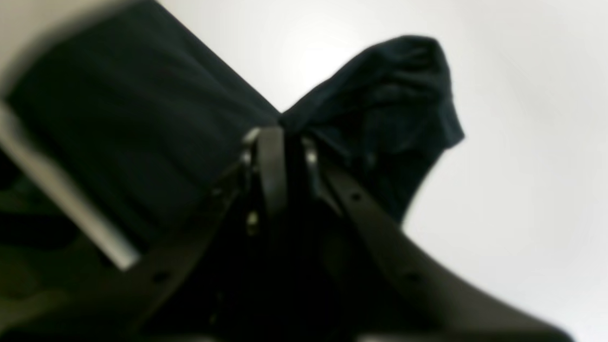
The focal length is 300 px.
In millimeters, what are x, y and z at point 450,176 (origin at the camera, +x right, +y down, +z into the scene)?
(105, 4, 218)

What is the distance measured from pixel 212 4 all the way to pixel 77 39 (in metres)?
0.115

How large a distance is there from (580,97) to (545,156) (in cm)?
6.0

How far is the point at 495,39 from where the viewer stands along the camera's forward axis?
0.246 m

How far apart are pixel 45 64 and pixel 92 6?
2.55 inches

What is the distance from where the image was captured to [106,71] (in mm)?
223

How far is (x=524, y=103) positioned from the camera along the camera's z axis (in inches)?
9.20

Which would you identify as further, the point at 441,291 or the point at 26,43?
the point at 26,43

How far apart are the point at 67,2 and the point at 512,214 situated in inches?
15.60

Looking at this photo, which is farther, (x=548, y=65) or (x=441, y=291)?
(x=548, y=65)

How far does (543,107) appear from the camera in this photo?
234 millimetres

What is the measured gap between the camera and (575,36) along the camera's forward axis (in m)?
0.249

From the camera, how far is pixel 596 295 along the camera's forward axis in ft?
0.664

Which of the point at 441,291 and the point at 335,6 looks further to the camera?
the point at 335,6

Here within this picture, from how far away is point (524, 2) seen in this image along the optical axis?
0.255 m

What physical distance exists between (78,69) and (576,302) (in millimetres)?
397

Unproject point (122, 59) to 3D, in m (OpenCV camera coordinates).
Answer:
(-0.145, -0.089, 0.230)

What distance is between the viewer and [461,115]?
0.229 metres

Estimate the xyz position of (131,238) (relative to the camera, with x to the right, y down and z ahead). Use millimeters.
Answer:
(-111, 43, 186)

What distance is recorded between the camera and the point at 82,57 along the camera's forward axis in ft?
0.760

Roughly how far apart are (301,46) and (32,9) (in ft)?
0.781
